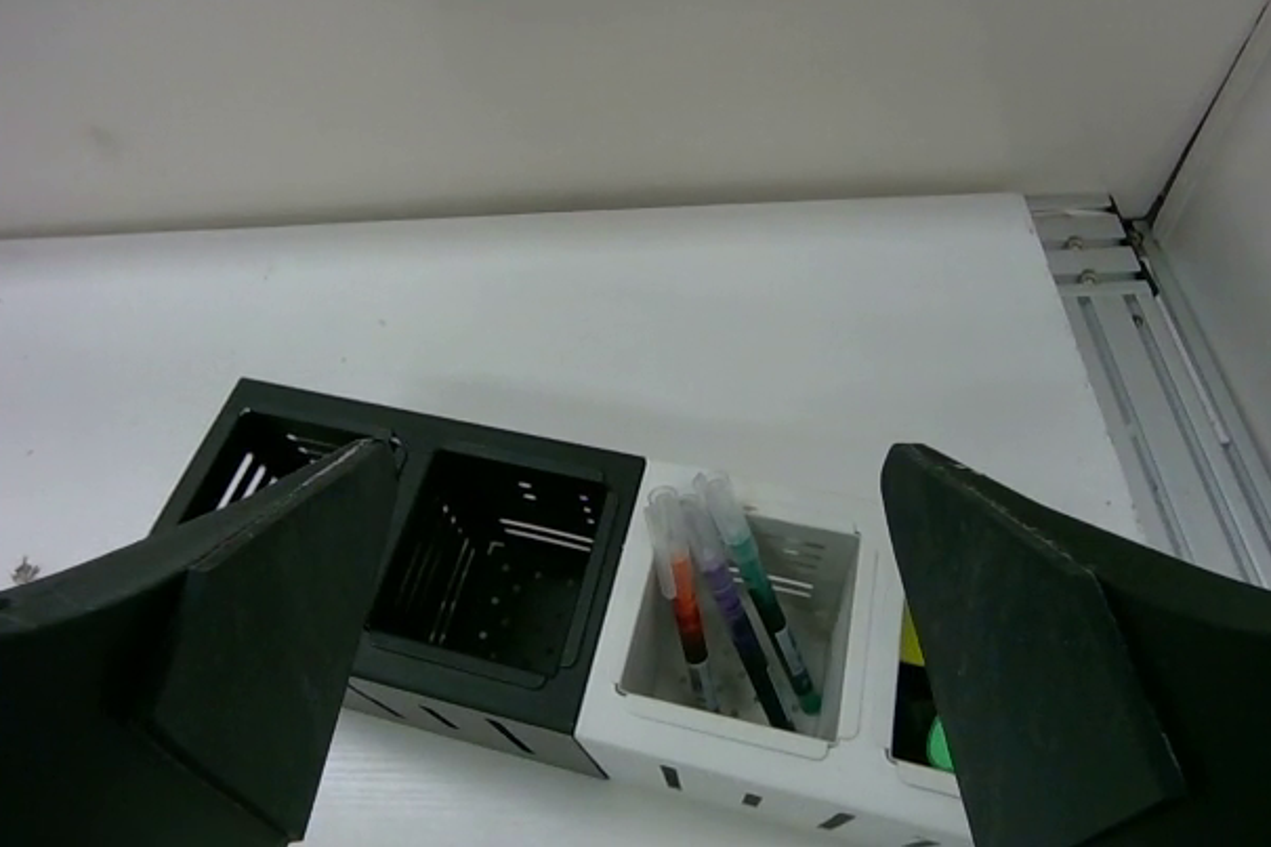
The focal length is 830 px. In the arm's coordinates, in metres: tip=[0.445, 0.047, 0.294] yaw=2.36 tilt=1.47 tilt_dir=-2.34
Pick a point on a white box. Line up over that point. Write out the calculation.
White box: pixel (637, 631)
Going straight down, the gripper lands at: (678, 749)
Error right in the image ≈ -0.011 m
Error up in the image ≈ 0.018 m
Image right, in the arm's axes = (cos(yaw), sin(yaw)) = (cos(2.36), sin(2.36)) = (-0.710, 0.704)
Image up, in the arm's axes = (-sin(yaw), cos(yaw)) = (-0.704, -0.710)
Move = error right · image right + error up · image up = -0.011 · (-0.710, 0.704) + 0.018 · (-0.704, -0.710) = (-0.005, -0.021) m
Target = tip + move = (0.445, 0.047) + (-0.005, -0.021) = (0.440, 0.026) m
Length of the move = √((-0.005)² + (-0.021)²) = 0.022 m
Lined up to begin with (within 0.02 m)? 0.022 ≥ 0.02, so no
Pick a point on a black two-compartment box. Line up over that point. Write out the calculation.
Black two-compartment box: pixel (412, 452)
Going straight down, the gripper lands at: (678, 749)
Error right in the image ≈ -0.103 m
Error up in the image ≈ 0.089 m
Image right, in the arm's axes = (cos(yaw), sin(yaw)) = (cos(2.36), sin(2.36)) = (-0.710, 0.704)
Image up, in the arm's axes = (-sin(yaw), cos(yaw)) = (-0.704, -0.710)
Move = error right · image right + error up · image up = -0.103 · (-0.710, 0.704) + 0.089 · (-0.704, -0.710) = (0.010, -0.136) m
Target = tip + move = (0.445, 0.047) + (0.010, -0.136) = (0.455, -0.089) m
Length of the move = √(0.010² + (-0.136)²) = 0.136 m
Lined up to begin with (within 0.02 m)? 0.136 ≥ 0.02, so no
